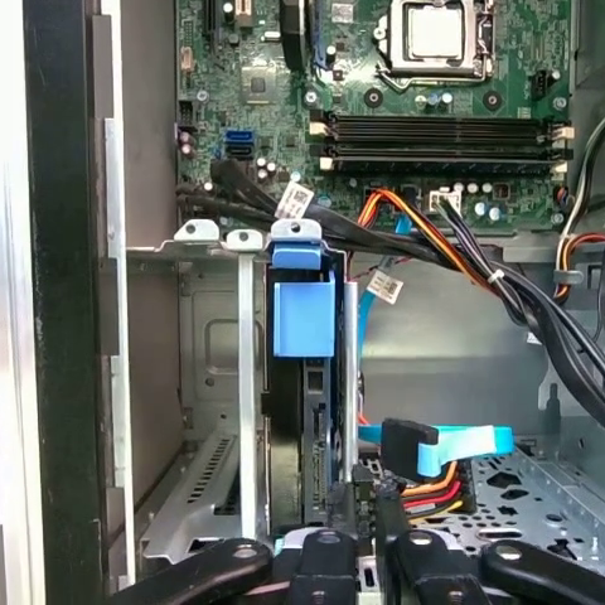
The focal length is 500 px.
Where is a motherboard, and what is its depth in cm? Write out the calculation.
Pixel: (431, 101)
Edge pixels: (178, 117), (567, 117)
Size in the image = 567 - 178 = 389 px
True size ≈ 24.3 cm
Distance = focal length * true size / size in the image = 500 * 24.3 / 389 = 31.2 cm
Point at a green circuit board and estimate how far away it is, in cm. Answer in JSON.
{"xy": [222, 62], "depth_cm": 30.3}
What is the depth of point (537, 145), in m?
0.308
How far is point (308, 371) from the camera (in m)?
0.181
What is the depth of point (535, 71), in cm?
31.3
